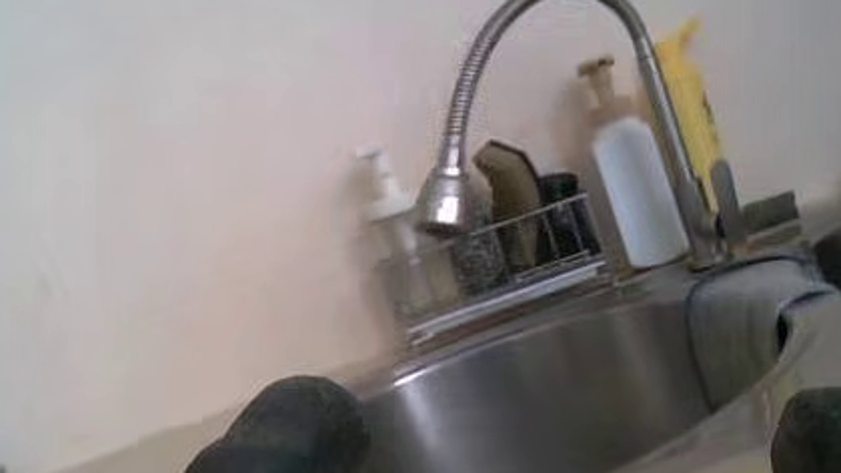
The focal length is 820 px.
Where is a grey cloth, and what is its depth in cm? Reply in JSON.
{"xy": [737, 309], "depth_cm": 55.6}
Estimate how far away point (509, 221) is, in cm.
70.6
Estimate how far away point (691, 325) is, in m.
0.620
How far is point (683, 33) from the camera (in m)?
0.743
